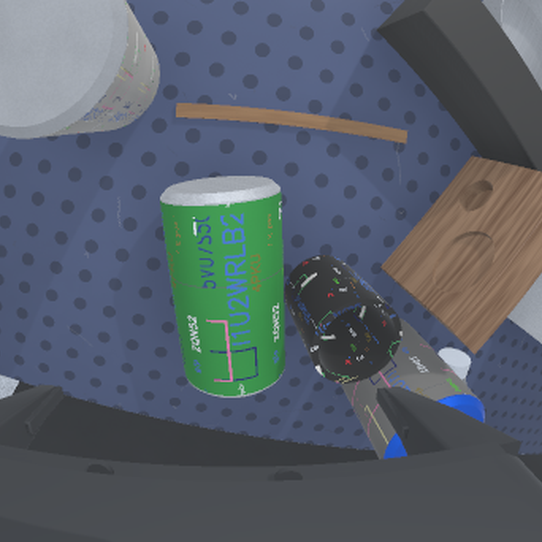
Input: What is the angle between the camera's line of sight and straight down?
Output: 24°.
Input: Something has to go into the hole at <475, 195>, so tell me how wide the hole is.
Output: 2.8 cm.
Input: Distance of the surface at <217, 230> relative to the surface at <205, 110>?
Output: 8.6 cm.
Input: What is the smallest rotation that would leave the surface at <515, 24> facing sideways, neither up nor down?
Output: 90°.
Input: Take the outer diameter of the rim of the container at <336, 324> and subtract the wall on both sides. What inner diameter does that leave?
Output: 4.7 cm.
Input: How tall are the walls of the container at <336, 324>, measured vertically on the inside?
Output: 6.6 cm.
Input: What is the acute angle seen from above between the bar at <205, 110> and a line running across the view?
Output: 6°.
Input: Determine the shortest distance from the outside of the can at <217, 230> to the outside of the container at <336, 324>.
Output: 0.7 cm.
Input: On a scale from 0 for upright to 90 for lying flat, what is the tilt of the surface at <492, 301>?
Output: 89°.
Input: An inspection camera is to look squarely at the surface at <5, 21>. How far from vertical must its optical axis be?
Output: 0°.
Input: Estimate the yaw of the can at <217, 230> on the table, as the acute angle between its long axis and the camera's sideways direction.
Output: 88°.
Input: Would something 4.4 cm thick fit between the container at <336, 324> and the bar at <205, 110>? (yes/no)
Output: Yes.
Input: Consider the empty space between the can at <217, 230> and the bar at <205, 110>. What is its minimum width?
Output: 3.4 cm.
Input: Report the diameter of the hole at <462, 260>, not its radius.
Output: 4.5 cm.
